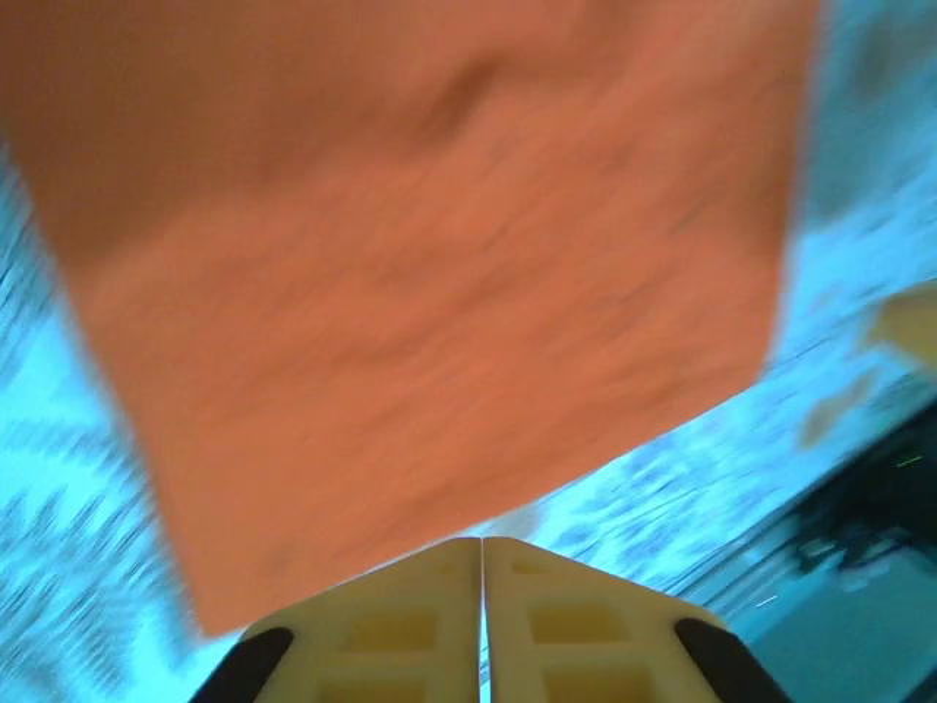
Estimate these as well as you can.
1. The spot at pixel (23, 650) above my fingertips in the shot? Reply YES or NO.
NO
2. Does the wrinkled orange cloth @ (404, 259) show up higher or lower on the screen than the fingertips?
Higher
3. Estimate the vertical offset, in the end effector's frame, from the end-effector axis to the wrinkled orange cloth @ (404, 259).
0.9 inches up
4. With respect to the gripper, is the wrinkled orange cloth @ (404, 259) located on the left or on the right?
Left
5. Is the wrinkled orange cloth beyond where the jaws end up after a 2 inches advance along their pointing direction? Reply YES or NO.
YES
